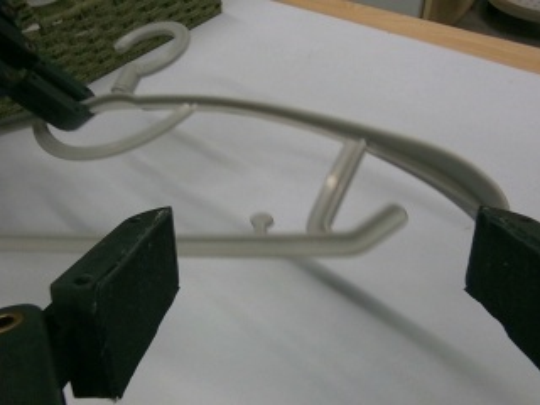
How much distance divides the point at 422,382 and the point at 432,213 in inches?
4.59

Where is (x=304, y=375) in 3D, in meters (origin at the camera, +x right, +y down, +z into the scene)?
(0.019, 0.094, 0.197)

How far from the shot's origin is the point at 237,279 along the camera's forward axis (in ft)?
0.788

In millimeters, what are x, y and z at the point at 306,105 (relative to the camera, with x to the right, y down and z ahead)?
(35, -94, 352)

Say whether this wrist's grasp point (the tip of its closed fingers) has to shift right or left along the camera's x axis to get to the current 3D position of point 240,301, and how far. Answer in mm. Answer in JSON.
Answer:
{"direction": "left", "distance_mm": 33}

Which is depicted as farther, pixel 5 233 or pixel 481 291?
pixel 5 233

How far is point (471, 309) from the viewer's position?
0.209 metres

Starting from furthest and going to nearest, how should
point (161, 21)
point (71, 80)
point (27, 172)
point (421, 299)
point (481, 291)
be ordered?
point (161, 21), point (27, 172), point (71, 80), point (421, 299), point (481, 291)

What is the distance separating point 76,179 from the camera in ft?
1.047

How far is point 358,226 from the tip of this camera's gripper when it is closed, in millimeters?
142

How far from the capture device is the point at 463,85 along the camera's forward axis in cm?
34.7

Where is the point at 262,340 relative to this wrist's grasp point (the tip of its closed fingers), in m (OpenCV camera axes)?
(-0.019, 0.073, 0.101)

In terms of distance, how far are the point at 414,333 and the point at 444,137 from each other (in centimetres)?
17.7

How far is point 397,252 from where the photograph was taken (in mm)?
239

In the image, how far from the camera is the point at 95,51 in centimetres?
41.2

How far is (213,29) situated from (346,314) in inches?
16.14

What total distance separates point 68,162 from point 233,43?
0.784 feet

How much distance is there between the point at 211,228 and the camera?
0.885 ft

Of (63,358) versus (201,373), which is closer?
(63,358)

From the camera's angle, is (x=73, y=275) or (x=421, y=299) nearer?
(x=73, y=275)

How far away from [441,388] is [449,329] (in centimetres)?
3.3

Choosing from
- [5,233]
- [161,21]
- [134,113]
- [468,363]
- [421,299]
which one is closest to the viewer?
[468,363]

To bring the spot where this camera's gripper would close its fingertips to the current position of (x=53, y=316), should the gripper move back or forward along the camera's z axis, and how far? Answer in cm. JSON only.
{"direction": "back", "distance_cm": 4.7}

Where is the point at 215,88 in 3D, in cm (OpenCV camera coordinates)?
(-5.7, -12.0, 38.8)

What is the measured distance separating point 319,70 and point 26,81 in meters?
0.269

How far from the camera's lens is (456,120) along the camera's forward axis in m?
0.315

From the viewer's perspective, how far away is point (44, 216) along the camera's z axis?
295 mm
